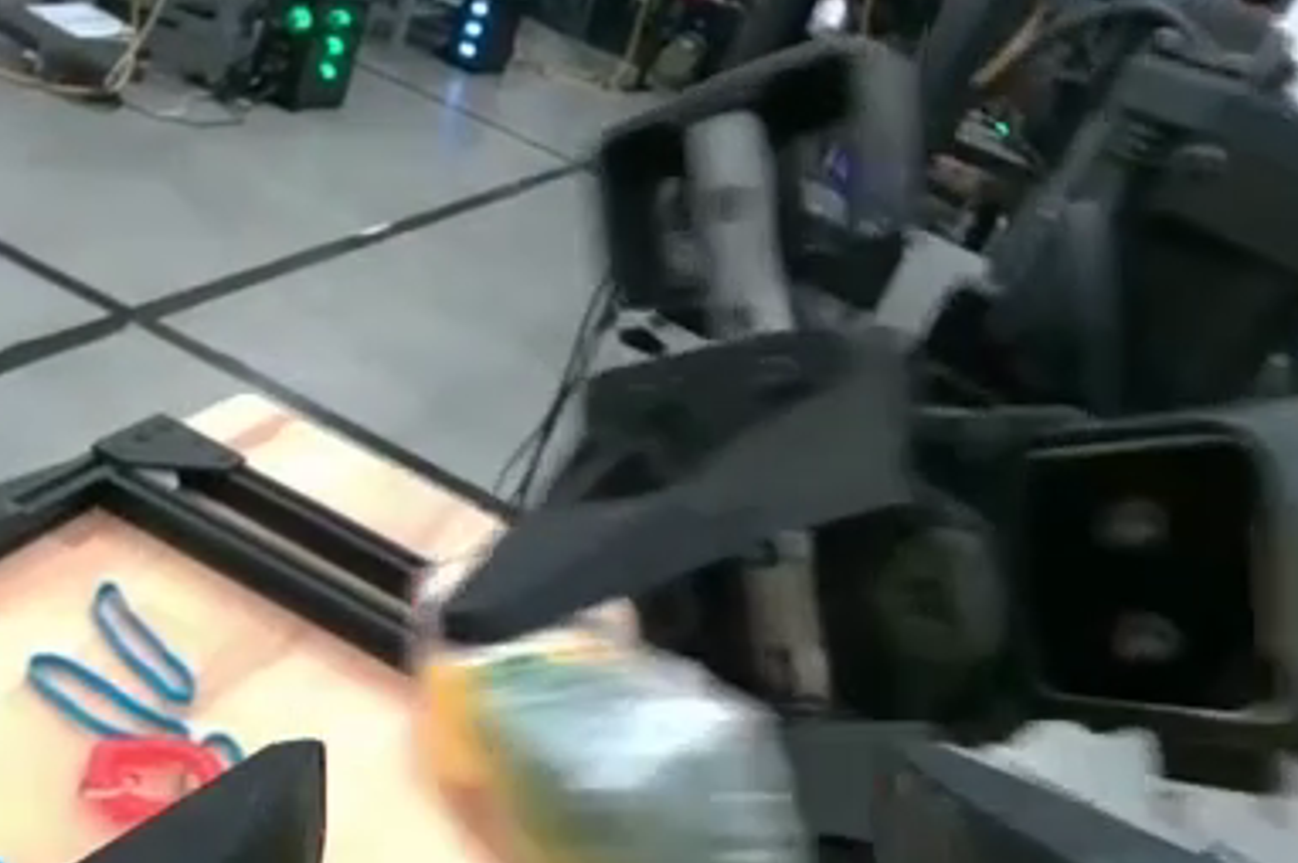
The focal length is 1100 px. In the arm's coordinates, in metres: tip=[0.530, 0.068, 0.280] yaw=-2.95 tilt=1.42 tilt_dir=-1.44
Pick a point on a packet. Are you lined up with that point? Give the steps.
Packet: at (647, 823)
Where the gripper would land, going straight down: (593, 791)
Offset right in the image ≈ 0.007 m
Offset up in the image ≈ 0.000 m
Image right, in the arm's axes = (cos(yaw), sin(yaw)) = (cos(-2.95), sin(-2.95)) = (-0.982, -0.190)
Image up, in the arm's axes = (-sin(yaw), cos(yaw)) = (0.190, -0.982)
Move = offset right · image right + offset up · image up = 0.007 · (-0.982, -0.190) + 0.000 · (0.190, -0.982) = (-0.007, -0.001) m
New position = tip + move = (0.530, 0.068) + (-0.007, -0.001) = (0.523, 0.067) m
Distance to move = √((-0.007)² + (-0.001)²) = 0.007 m
Lined up (within 0.02 m)? 0.007 < 0.02, so yes
